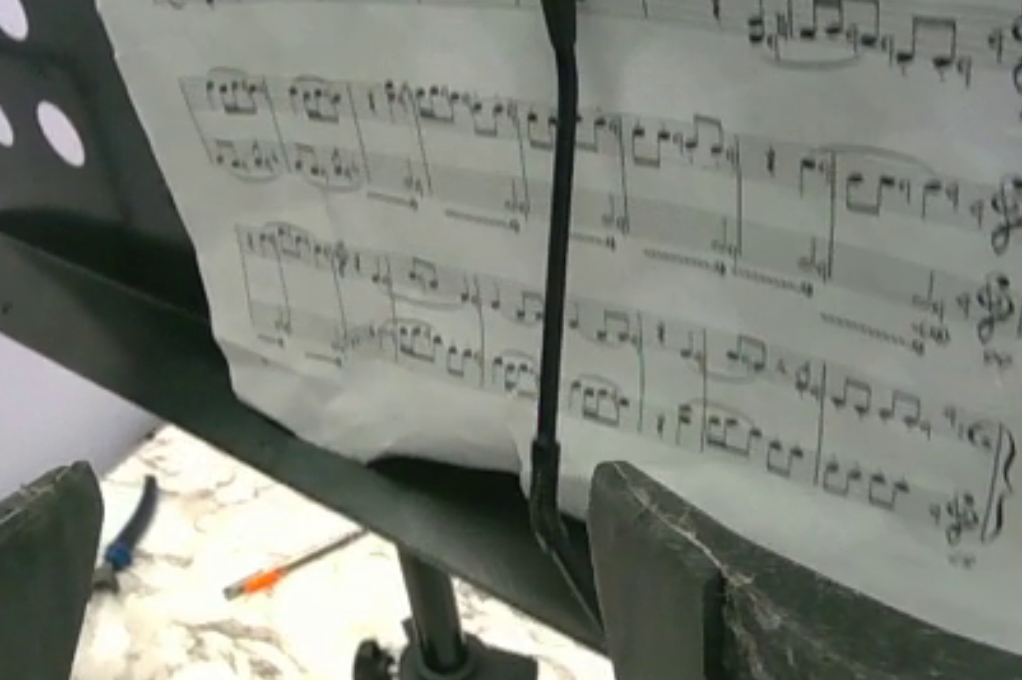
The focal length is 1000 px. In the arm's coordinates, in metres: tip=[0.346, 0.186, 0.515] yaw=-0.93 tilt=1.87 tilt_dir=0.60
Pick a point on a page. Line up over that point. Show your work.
Page: pixel (875, 311)
Where the gripper would land: below the image
Error right in the image ≈ 0.084 m
Error up in the image ≈ 0.015 m
Image right, in the arm's axes = (cos(yaw), sin(yaw)) = (cos(-0.93), sin(-0.93)) = (0.598, -0.802)
Image up, in the arm's axes = (-sin(yaw), cos(yaw)) = (0.802, 0.598)
Move = error right * image right + error up * image up = 0.084 * (0.598, -0.802) + 0.015 * (0.802, 0.598) = (0.062, -0.058) m
Goal = tip + move = (0.346, 0.186) + (0.062, -0.058) = (0.408, 0.128) m
Distance to move = sqrt(0.062^2 + (-0.058)^2) = 0.085 m
Lined up to begin with (within 0.02 m)? 0.085 >= 0.02, so no
